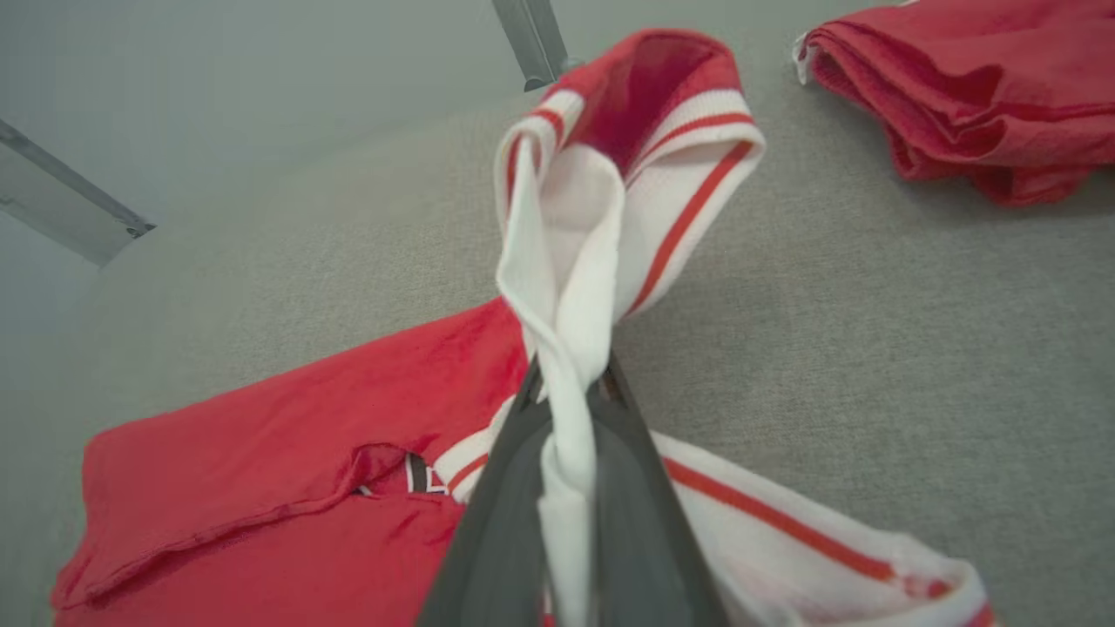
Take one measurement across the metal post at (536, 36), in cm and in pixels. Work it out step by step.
Actual size ≈ 6.7 cm
Edges: (511, 46), (558, 28)
Apparent size = sqrt((558 - 511)^2 + (46 - 28)^2) = 50 px
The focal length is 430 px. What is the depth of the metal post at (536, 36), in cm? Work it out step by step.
Depth = focal length * actual size / apparent size = 430 * 6.7 / 50 = 57.6 cm
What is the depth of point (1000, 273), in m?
0.156
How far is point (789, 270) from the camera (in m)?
0.182
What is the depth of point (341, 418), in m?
0.200
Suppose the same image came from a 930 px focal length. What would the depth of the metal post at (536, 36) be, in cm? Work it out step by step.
Depth = focal length * actual size / apparent size = 930 * 6.7 / 50 = 124.6 cm
